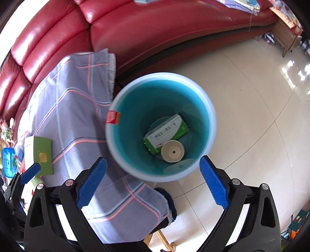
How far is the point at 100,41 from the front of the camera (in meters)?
0.389

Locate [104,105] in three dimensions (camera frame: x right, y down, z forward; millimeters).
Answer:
(-172, -69, 391)

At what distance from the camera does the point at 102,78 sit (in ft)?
1.287

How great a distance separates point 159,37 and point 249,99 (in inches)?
26.59

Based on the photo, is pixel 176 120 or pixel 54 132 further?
pixel 176 120

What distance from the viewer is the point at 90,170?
0.272 feet

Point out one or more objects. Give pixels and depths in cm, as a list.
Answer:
- plaid cloth (78, 116): 23.6 cm
- paper cup (172, 151): 38.2 cm
- teal bin (212, 108): 21.5 cm
- green-and-white box (167, 134): 43.0 cm

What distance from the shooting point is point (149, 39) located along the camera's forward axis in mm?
373

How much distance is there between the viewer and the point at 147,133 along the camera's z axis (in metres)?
0.486

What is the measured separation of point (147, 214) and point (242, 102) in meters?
0.789

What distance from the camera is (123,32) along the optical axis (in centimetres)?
37.2

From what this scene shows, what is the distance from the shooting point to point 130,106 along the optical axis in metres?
0.314

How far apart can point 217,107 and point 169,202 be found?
0.592 metres

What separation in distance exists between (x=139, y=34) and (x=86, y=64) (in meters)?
0.236

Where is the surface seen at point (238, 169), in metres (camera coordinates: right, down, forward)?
(0.494, 0.258, 0.526)

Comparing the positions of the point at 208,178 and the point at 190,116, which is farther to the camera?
the point at 190,116

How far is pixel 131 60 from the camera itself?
1.346ft

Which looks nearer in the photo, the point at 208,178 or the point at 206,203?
the point at 208,178
